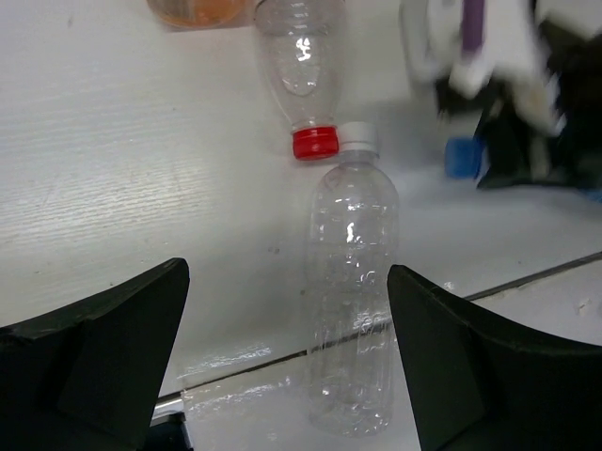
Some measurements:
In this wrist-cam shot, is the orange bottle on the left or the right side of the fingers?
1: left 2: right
1
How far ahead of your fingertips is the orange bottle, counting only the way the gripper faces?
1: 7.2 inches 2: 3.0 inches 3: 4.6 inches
1
